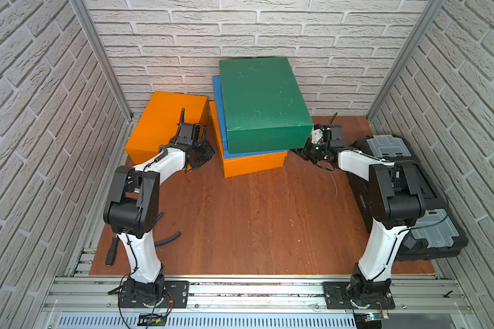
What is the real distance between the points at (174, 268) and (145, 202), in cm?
41.0
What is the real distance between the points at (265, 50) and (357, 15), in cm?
34.7
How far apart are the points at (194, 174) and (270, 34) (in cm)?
62.2
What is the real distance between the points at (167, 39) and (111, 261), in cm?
80.4
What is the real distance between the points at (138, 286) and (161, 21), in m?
0.851
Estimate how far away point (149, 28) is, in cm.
94.4
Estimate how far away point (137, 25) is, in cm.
92.9
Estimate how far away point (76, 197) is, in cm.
87.7
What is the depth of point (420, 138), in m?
0.926
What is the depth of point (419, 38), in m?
0.925
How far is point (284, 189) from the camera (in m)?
0.983
